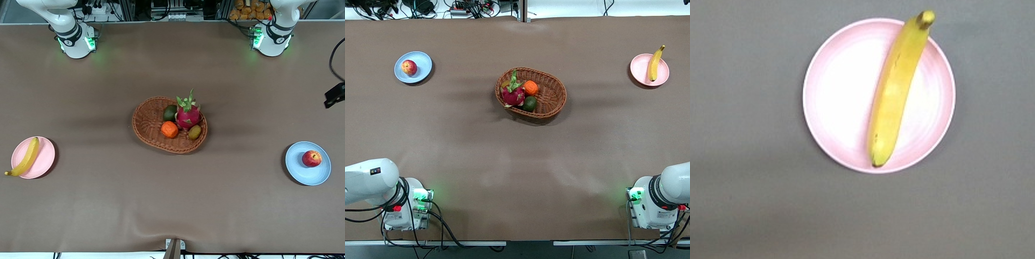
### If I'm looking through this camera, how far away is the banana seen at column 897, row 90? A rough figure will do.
564 mm

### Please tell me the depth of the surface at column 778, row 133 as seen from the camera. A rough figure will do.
602 mm

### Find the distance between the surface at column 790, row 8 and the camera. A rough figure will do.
590 mm

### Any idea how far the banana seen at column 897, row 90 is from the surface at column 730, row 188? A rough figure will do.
261 mm

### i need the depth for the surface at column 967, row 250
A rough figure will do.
637 mm

